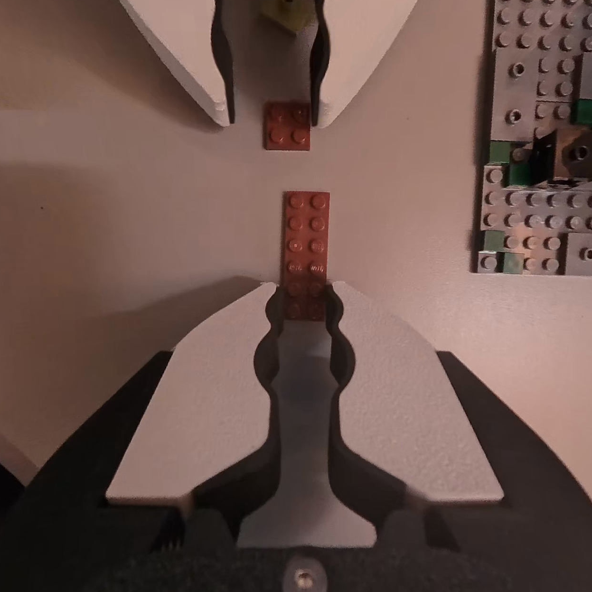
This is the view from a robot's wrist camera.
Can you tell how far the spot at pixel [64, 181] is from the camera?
14.4 cm
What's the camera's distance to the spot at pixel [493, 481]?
6.3 cm
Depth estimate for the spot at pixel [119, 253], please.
14.6 cm
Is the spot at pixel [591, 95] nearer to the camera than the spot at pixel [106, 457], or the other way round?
the spot at pixel [106, 457]
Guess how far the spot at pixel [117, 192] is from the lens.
14.5 cm
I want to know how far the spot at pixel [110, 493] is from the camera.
6.3 cm
